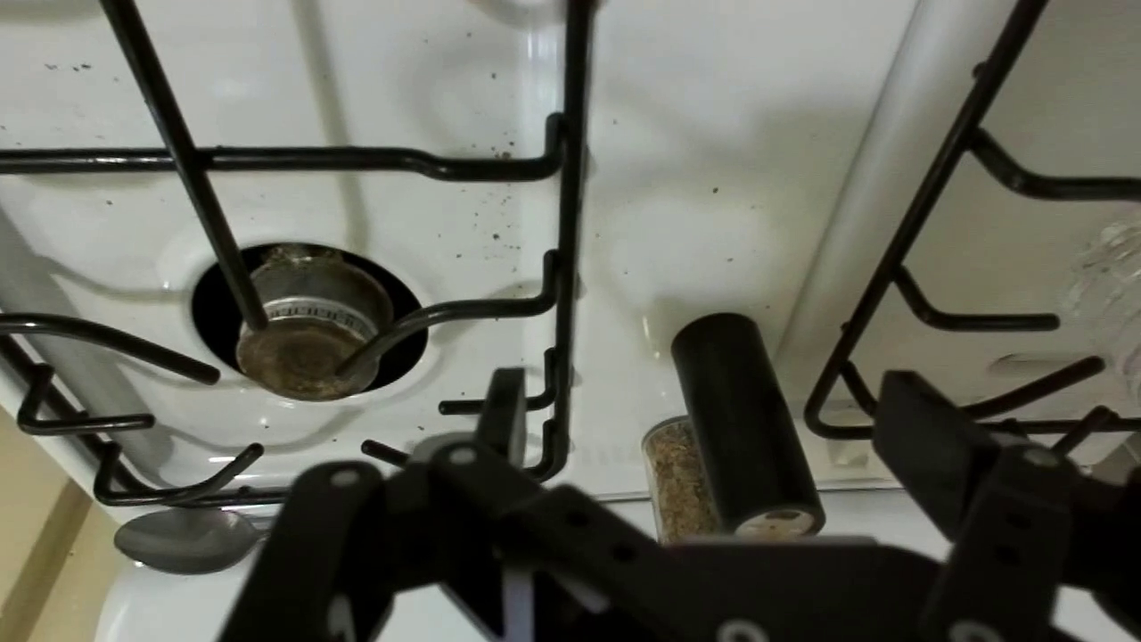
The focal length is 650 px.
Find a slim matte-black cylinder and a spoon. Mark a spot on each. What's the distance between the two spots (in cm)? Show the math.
Slim matte-black cylinder: at (759, 475), depth ≈ 24.1 cm
Spoon: at (184, 540), depth ≈ 34.3 cm
Offset across the image ≈ 27.9 cm
Depth offset = 34.3 - 24.1 = 10.2 cm
Straight-line distance = √(offset across the image² + depth offset²) = √(27.9² + 10.2²) = 29.7 cm
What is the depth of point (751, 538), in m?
0.239
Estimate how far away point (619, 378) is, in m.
0.316
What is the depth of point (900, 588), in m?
0.087
